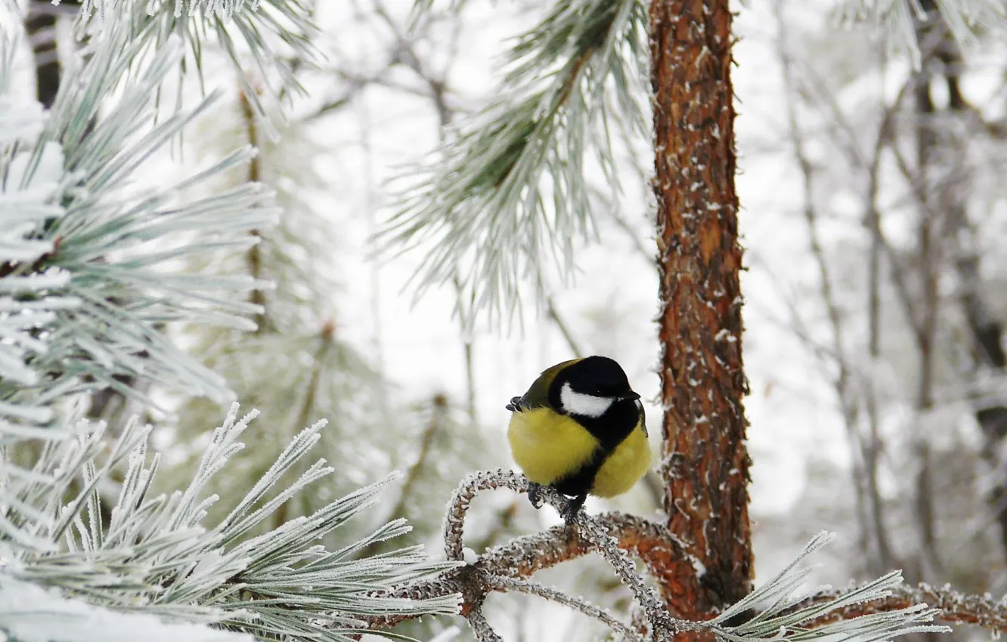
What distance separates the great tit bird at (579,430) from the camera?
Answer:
Maybe 641 mm.
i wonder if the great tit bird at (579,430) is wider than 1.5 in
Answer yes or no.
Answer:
Yes.
